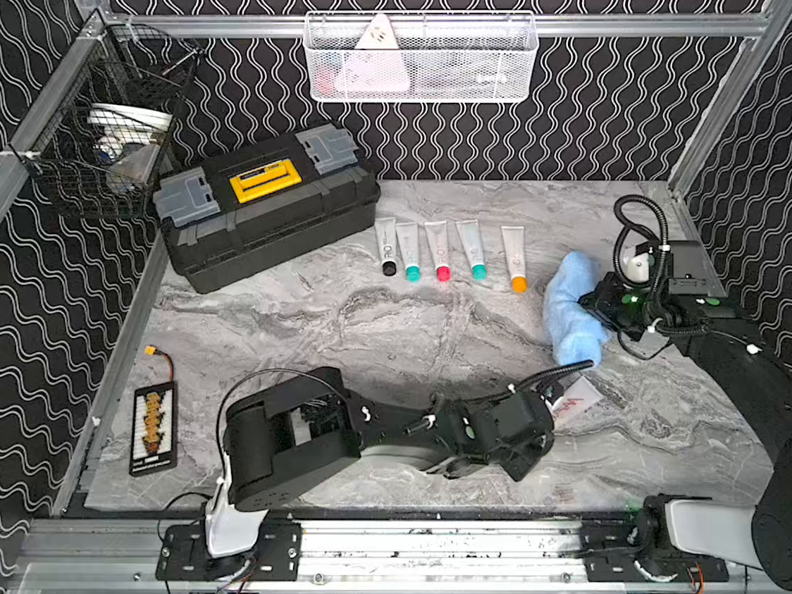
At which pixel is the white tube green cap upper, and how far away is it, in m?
(408, 234), 1.120 m
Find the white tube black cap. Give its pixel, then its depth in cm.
(387, 226), 113.4 cm
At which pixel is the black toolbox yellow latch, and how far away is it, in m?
(278, 202), 0.971 m
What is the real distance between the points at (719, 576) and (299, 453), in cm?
66.5
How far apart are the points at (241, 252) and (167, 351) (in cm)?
22.6
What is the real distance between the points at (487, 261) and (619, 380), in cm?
33.1
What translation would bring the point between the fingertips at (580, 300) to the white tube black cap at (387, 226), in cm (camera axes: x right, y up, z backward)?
-33.0, 13.0, -25.3
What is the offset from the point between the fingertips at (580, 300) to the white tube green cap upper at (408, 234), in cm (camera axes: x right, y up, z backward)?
-28.5, 11.3, -23.9
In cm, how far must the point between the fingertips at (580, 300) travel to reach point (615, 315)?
11.2
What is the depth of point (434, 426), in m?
0.574
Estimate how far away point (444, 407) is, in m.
0.636
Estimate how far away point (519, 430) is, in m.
0.659
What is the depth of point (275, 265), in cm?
107.3
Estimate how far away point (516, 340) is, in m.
0.982
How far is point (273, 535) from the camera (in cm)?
77.3
